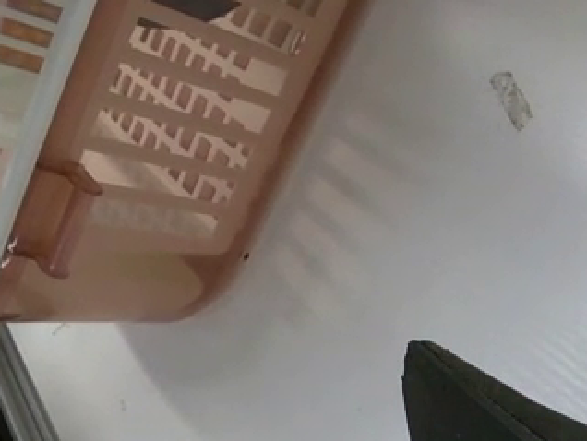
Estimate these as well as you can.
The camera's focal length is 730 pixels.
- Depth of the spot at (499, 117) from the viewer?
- 334 mm
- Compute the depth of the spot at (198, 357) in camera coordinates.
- 457 mm
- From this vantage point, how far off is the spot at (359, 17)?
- 404 mm
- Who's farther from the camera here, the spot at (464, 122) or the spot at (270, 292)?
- the spot at (270, 292)
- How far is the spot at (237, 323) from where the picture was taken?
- 435 mm
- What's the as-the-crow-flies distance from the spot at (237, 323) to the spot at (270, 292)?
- 33 mm
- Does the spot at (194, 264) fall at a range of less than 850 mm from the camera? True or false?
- true
